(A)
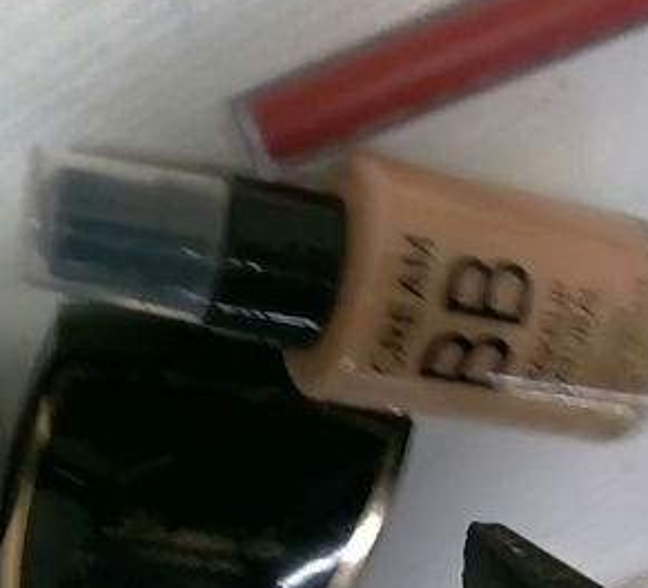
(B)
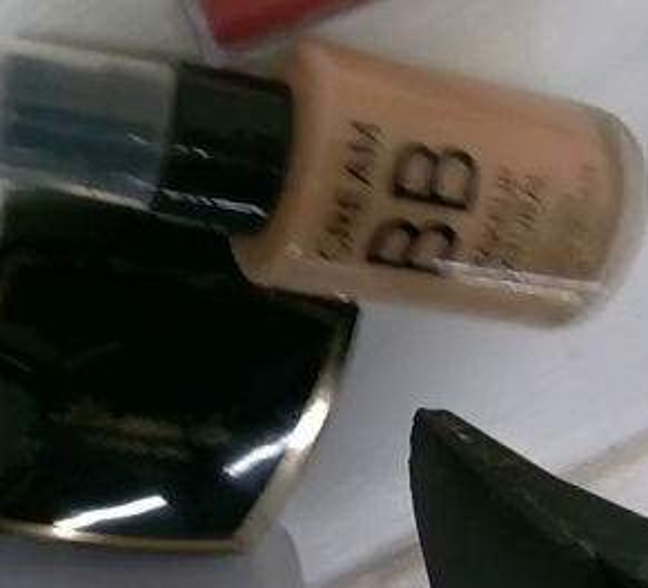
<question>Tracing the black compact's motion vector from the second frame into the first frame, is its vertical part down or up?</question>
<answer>down</answer>
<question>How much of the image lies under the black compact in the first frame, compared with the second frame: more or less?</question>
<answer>less</answer>
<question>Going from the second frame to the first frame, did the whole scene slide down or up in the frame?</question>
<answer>down</answer>
